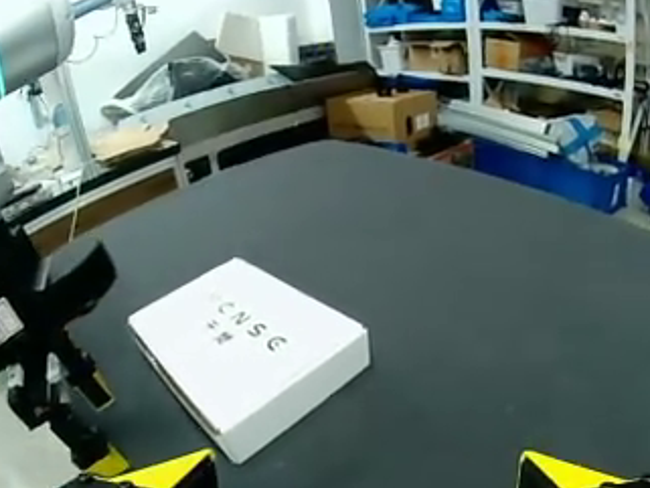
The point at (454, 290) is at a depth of forty-four centimetres.
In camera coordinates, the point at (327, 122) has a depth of two hundred sixty-two centimetres.
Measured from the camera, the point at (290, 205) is seventy-one centimetres away.
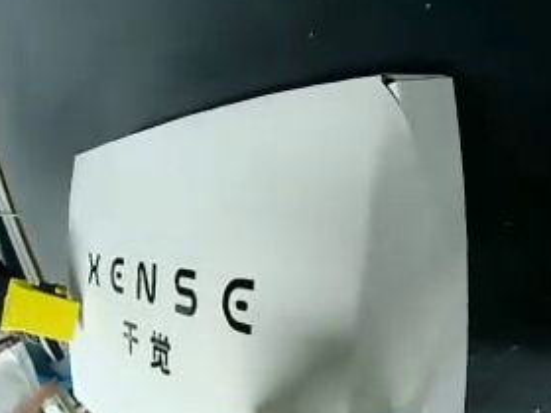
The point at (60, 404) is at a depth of two hundred fifty centimetres.
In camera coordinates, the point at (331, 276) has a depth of ten centimetres.
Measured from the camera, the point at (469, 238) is thirteen centimetres away.
